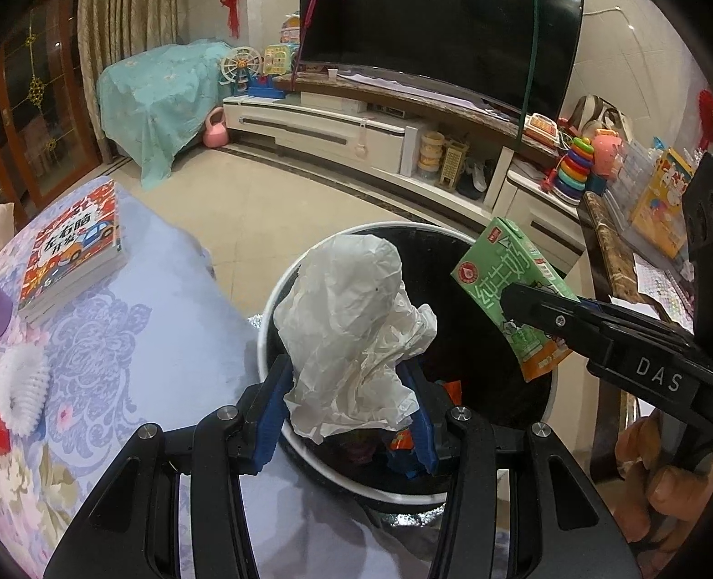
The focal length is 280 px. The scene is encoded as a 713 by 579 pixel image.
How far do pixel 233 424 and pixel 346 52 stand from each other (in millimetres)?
1403

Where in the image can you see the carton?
[516, 282]

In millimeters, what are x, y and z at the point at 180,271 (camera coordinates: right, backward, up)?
(-156, -214, 16)

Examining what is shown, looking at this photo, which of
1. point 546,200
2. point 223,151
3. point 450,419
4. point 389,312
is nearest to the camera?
point 450,419

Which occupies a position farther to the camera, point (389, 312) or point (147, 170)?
point (147, 170)

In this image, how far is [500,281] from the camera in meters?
0.141

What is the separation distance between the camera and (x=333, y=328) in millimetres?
88

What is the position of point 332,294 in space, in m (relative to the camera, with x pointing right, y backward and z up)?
(-0.008, -0.091, -0.002)

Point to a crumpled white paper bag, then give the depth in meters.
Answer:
(352, 328), 0.088 meters

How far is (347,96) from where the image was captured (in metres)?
0.961

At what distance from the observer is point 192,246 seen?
25.6 centimetres

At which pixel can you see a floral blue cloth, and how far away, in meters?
(129,319), 0.175 meters

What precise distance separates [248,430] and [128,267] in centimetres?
24.7

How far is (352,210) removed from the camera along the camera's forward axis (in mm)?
1094

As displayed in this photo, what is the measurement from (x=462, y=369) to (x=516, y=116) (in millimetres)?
1051

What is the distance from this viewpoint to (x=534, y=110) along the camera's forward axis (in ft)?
2.376

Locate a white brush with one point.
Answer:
[24,392]

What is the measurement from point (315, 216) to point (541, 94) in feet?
3.347

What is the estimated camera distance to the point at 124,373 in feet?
0.481

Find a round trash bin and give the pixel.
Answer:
[275,301]

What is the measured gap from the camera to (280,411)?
0.089m

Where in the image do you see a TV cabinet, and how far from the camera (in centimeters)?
(357, 137), 104.4 centimeters

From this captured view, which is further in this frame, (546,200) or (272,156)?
(272,156)
